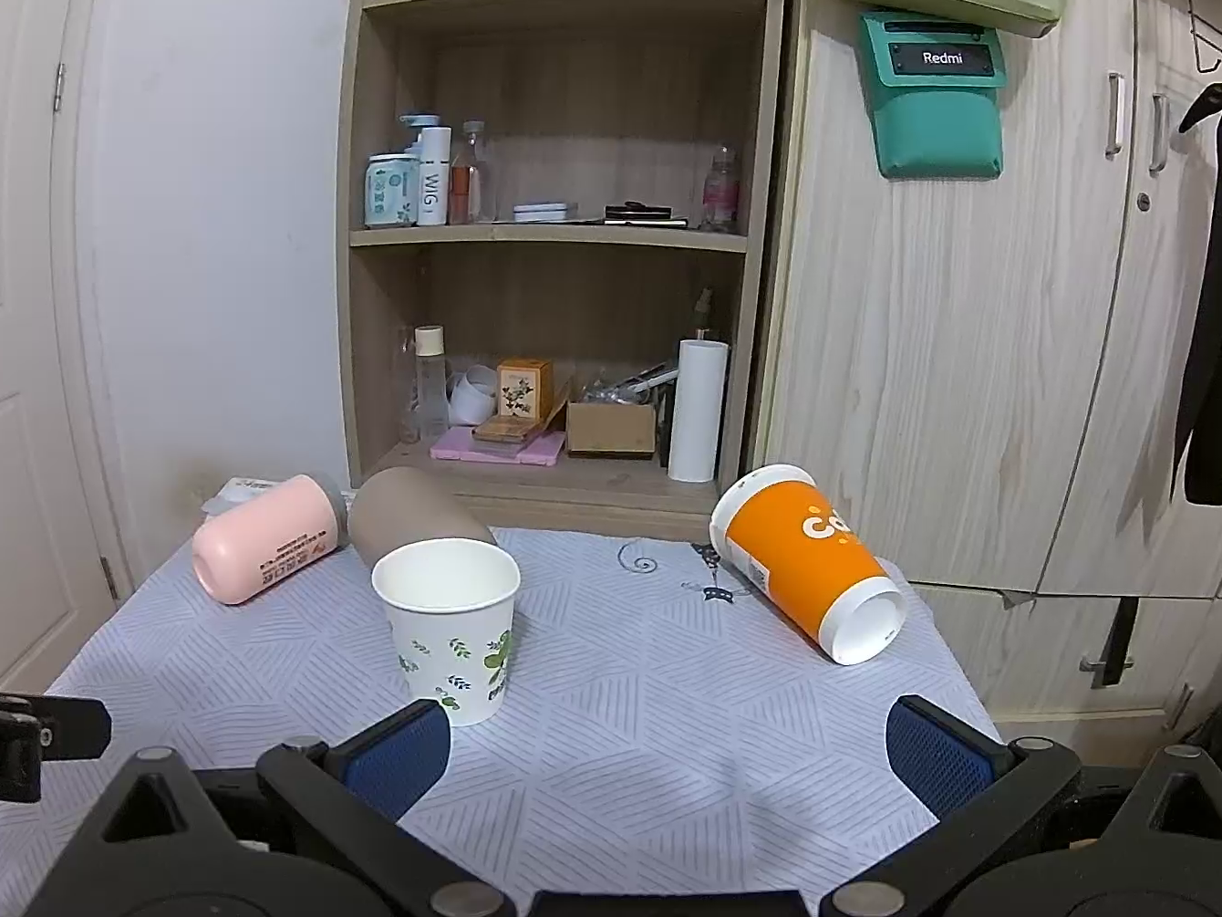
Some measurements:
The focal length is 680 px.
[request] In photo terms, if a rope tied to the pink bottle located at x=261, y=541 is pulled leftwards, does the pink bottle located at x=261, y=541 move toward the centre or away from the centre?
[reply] Away from the centre.
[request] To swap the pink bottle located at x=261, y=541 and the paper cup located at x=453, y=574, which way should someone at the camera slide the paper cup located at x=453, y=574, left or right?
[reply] Left.
